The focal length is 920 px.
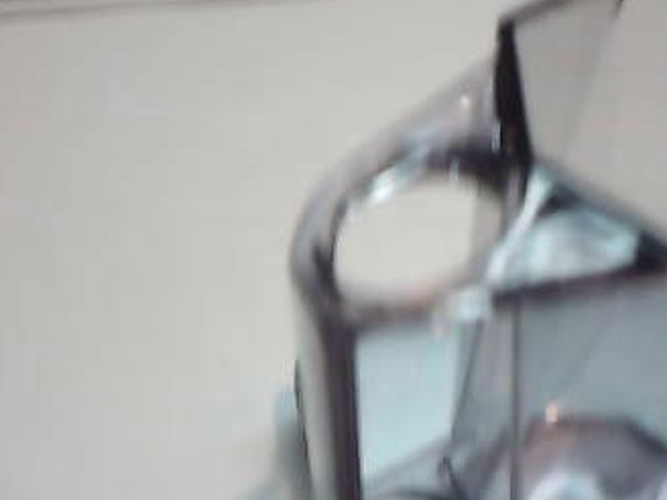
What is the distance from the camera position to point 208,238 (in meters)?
0.283

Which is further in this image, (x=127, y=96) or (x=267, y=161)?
(x=127, y=96)

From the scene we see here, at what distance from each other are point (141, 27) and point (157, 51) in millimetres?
19

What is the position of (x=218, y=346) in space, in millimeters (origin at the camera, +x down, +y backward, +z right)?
(26, -251, -30)

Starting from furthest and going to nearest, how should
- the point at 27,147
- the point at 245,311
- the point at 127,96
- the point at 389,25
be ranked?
the point at 389,25, the point at 127,96, the point at 27,147, the point at 245,311

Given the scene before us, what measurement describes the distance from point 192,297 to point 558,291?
0.174m

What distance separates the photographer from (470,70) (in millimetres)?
361

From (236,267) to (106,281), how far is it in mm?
36

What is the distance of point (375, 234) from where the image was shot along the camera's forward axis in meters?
0.287

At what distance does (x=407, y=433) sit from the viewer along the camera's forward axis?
0.205 m

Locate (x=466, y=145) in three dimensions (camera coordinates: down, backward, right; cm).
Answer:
(-1.3, -11.5, 1.7)

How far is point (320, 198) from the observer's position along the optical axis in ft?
0.955

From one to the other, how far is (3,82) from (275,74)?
0.302 ft

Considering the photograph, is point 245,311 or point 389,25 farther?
point 389,25

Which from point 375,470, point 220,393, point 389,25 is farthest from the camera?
point 389,25

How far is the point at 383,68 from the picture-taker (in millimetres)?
359

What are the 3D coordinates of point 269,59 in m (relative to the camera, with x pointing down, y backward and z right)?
(-0.071, -0.359, -0.023)

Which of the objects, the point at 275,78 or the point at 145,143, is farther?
the point at 275,78

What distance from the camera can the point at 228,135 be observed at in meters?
0.322

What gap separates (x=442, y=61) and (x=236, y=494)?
209 mm

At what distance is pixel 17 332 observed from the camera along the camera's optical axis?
0.253 meters

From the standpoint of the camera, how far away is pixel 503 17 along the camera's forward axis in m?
0.394

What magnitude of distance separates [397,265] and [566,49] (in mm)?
140
